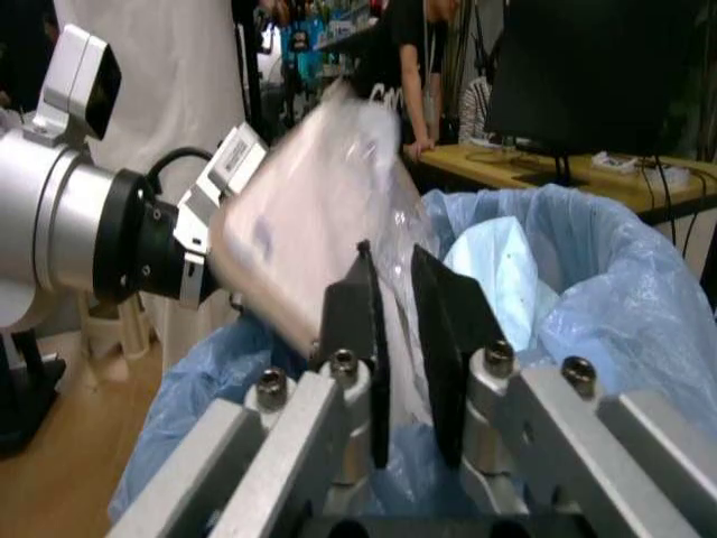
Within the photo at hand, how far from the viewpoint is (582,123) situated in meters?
1.072

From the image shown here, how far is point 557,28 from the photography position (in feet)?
3.706

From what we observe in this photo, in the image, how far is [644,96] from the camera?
0.924 m

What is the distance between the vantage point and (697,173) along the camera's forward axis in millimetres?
1201

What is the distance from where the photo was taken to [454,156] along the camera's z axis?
1637 mm

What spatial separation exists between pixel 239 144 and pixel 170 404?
0.127 metres

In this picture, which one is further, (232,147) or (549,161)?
(549,161)

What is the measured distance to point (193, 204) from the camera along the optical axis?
0.778ft

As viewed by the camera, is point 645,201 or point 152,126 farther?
point 645,201

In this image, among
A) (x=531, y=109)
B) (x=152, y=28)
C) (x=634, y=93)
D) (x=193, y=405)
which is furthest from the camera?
(x=531, y=109)

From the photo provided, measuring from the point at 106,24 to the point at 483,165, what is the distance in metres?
1.264

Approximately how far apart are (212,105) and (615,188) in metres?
1.148

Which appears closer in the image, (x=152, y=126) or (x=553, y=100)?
(x=152, y=126)

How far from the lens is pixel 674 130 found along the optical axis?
196.3 centimetres

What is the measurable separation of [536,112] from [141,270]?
50.82 inches

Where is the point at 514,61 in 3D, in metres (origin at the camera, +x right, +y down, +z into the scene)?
(0.566, -0.560, 1.284)

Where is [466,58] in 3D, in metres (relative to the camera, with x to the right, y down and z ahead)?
(0.970, -1.393, 3.166)

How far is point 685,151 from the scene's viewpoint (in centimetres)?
200.5

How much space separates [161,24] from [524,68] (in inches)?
45.24

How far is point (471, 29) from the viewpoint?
3.123 meters

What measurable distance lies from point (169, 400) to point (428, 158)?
1.586 metres

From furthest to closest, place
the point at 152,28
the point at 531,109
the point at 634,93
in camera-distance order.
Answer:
the point at 531,109 > the point at 634,93 > the point at 152,28

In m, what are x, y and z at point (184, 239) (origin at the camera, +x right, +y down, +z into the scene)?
(-0.112, -0.015, 0.235)
